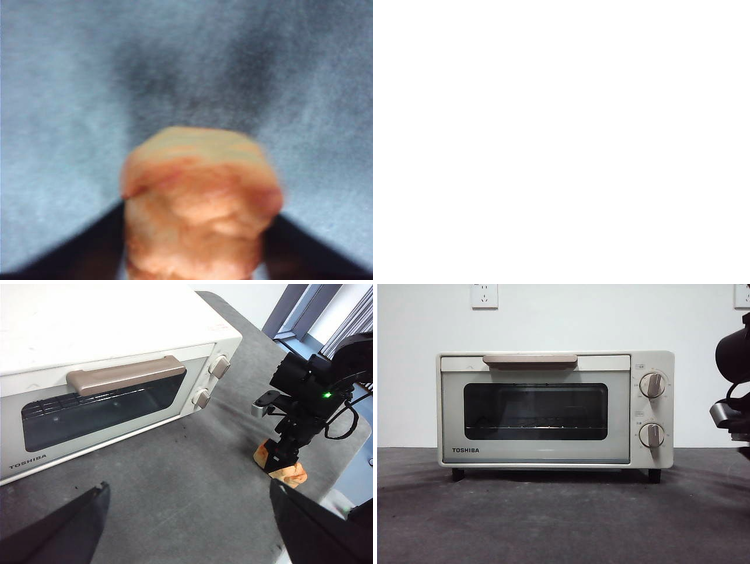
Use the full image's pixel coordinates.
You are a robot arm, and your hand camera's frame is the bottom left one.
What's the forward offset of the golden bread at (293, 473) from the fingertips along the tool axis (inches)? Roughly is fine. 13 in
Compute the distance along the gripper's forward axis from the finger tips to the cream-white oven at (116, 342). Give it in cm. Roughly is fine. 20 cm
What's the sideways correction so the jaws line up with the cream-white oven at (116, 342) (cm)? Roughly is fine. left 8 cm
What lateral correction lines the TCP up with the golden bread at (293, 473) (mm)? right 192 mm
